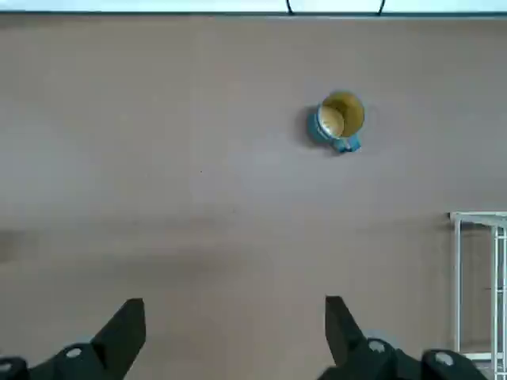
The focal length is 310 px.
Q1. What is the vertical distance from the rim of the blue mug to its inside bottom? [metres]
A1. 0.08

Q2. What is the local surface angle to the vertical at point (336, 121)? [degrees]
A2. 88

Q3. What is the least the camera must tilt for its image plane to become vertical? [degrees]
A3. 87

